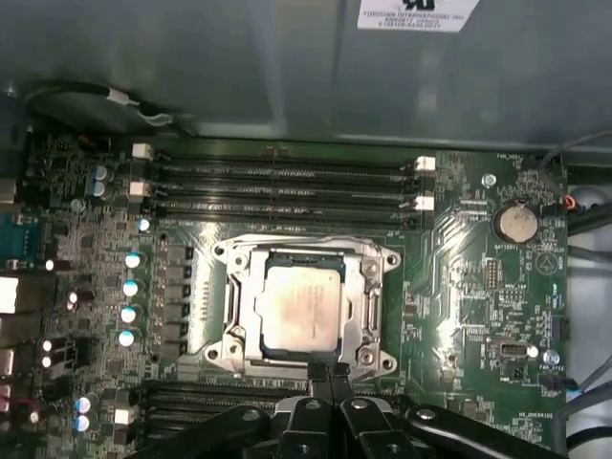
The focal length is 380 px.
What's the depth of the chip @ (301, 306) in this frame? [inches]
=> 7.8 inches.
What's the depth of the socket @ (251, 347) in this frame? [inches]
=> 7.8 inches.
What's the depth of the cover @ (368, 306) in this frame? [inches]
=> 7.8 inches.
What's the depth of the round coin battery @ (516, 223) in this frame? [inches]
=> 7.9 inches.
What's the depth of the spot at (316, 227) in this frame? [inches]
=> 8.1 inches.
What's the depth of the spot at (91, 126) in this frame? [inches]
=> 8.0 inches.
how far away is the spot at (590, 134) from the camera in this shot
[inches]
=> 7.2 inches.
